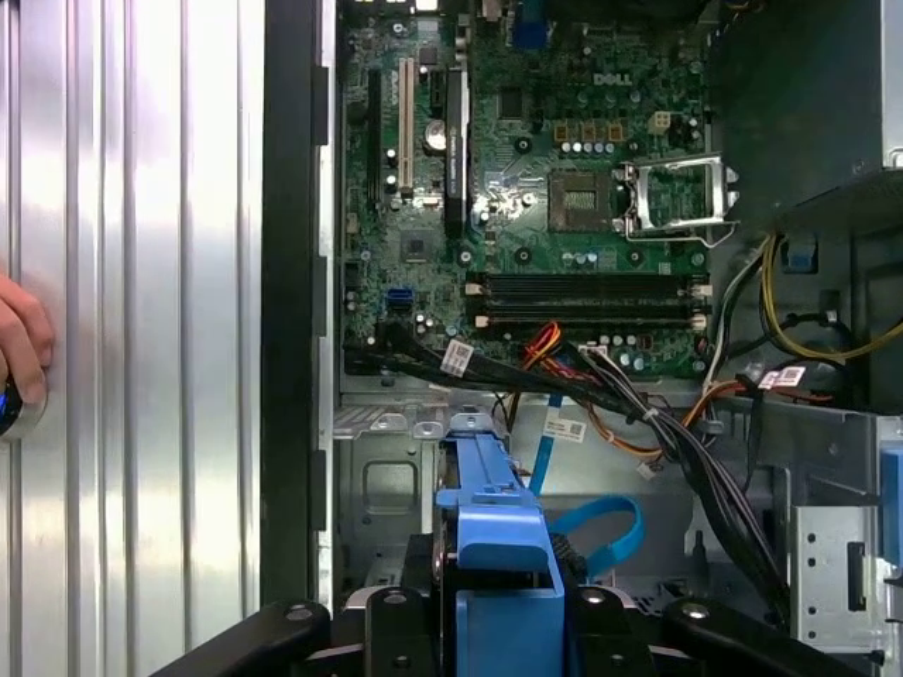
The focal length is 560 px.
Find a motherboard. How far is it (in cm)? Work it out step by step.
Location: (490, 130)
Opposite edges: (523, 347), (526, 32)
Apparent size = sqrt((526 - 523)**2 + (347 - 32)**2) = 315 px
Actual size ~ 21.2 cm
Depth = focal length * actual size / apparent size = 560 * 21.2 / 315 = 37.7 cm
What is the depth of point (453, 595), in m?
0.118
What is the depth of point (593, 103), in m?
0.379
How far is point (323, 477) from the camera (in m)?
0.220
